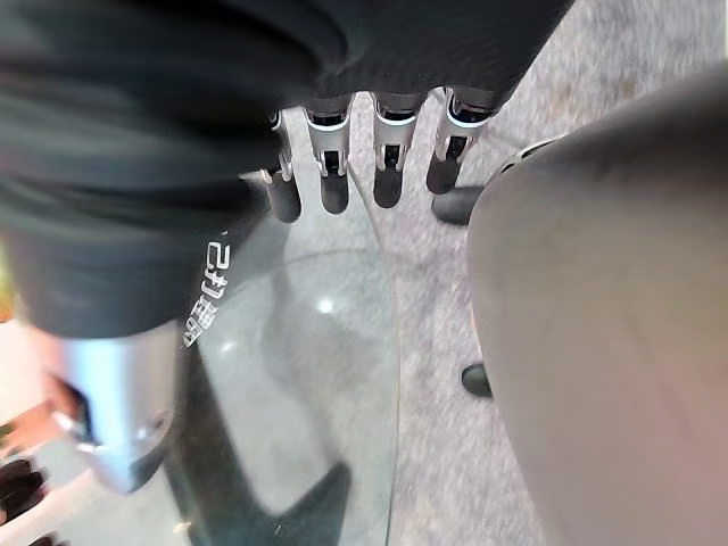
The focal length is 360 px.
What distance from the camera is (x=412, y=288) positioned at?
2.147 ft

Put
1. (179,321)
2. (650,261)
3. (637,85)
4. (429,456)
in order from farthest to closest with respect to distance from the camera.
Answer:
(429,456)
(637,85)
(650,261)
(179,321)

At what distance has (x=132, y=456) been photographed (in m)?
0.152

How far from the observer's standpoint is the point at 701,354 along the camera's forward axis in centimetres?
10.8

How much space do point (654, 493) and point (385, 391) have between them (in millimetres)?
584

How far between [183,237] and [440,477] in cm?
74.7

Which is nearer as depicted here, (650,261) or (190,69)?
(190,69)

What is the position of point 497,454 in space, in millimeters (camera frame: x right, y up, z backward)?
(270, -291, -652)

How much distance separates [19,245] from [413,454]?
736mm

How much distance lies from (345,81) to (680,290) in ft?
0.391

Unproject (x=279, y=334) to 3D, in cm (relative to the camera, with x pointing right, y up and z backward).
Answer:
(-12.6, -7.9, -66.6)

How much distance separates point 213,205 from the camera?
0.242ft

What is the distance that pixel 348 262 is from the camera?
0.681 m

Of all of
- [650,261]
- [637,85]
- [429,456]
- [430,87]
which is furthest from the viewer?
[429,456]

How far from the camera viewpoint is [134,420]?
136mm

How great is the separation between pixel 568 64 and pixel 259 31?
2.316 ft

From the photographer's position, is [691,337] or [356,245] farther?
[356,245]

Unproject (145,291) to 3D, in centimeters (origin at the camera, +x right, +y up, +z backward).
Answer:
(-4.5, 0.0, -8.1)

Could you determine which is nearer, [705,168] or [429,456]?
[705,168]

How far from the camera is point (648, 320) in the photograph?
0.122m

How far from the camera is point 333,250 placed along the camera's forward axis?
2.245 ft

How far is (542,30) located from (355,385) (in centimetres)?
66.9

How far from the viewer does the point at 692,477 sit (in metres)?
0.111
